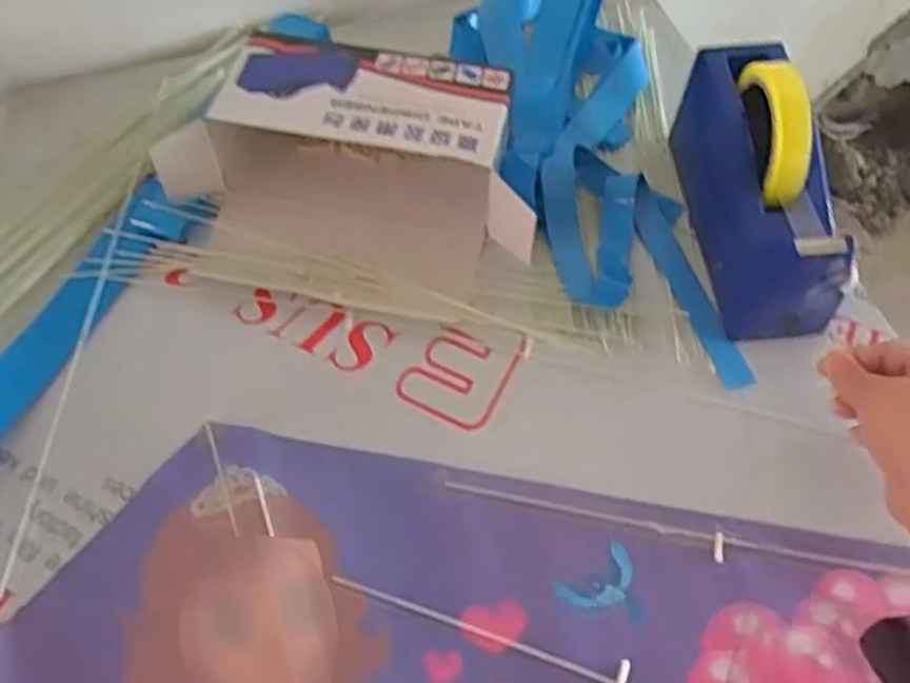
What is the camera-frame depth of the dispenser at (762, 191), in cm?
59.1
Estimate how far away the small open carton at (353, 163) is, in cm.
63.4
